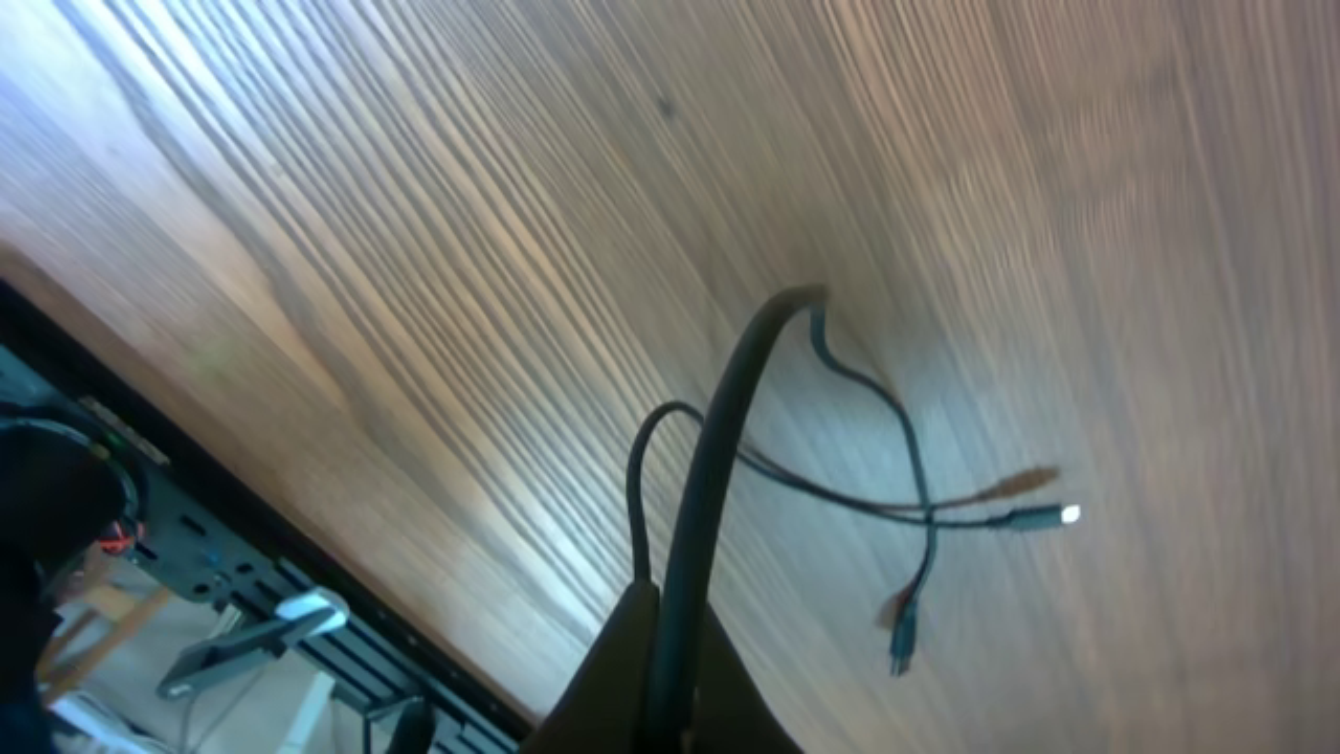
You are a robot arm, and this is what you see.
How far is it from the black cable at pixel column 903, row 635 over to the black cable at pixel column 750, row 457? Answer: ~16.4 centimetres
